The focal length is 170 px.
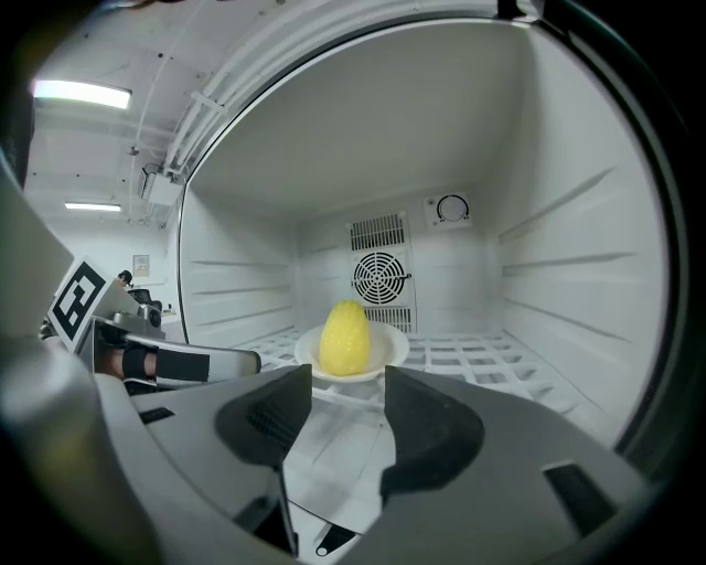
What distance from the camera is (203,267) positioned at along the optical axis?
0.589ft

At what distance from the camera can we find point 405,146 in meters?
0.14

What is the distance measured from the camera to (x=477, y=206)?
0.19m

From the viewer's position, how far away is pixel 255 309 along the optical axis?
249 millimetres

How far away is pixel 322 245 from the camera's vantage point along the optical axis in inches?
11.96

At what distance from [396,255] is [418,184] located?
11.2cm

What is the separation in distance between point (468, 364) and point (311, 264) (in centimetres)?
28.6

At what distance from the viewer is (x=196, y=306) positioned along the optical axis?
16.9 cm

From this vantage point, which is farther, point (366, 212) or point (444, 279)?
point (366, 212)

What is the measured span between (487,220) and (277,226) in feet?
1.13

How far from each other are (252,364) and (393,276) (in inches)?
8.26

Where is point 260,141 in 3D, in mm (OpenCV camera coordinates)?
(-86, -140, 125)

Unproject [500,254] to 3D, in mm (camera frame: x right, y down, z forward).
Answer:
(196, -36, 168)

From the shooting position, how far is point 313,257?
12.37 inches

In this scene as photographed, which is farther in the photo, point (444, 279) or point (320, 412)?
point (320, 412)

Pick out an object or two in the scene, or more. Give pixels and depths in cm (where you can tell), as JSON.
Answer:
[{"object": "white wire shelf", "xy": [485, 356]}, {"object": "small white plate", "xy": [389, 351]}, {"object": "open white fridge", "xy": [573, 276]}, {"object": "fan grille", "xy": [380, 274], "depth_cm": 25.4}, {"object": "yellow corn cob", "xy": [344, 338]}]

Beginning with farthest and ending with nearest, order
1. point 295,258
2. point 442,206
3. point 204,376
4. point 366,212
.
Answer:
point 295,258 → point 366,212 → point 442,206 → point 204,376

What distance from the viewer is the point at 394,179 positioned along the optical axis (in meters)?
0.21
